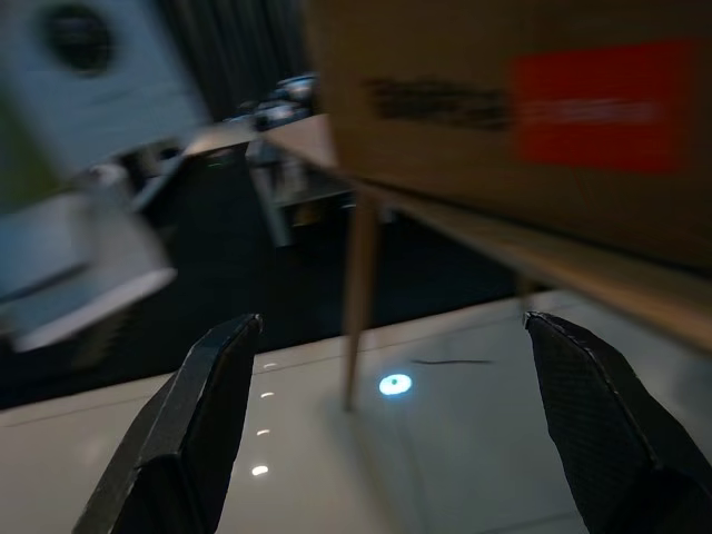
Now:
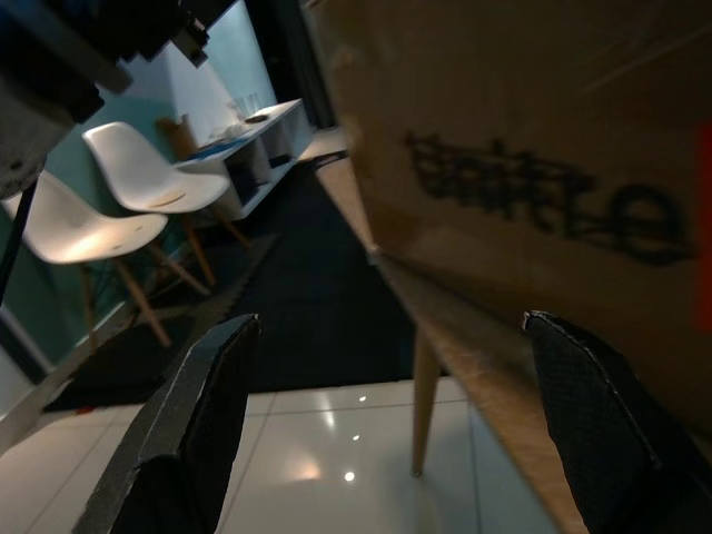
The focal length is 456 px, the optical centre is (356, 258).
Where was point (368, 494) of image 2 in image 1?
[308, 432]
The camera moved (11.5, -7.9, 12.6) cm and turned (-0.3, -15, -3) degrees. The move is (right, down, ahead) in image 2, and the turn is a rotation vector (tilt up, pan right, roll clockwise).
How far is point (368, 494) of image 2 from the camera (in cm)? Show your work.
Same point in image 1: (308, 432)
Lens distortion: small
With the camera's turn undone = (308, 432) rotated by (0.3, 15, 3) degrees = (419, 430)
Parallax in y = 430 - 494 = -64 px
Pixels from centre = 430 - 258 = 172 px
Depth = (focal length · move down - pixels from centre · move ahead) / parallax = (456 · (-7.9) - 172 · 12.6) / (-64) = (-3602.4 - 2167.2) / (-64) = -5769.6 / (-64) = 90.2 cm
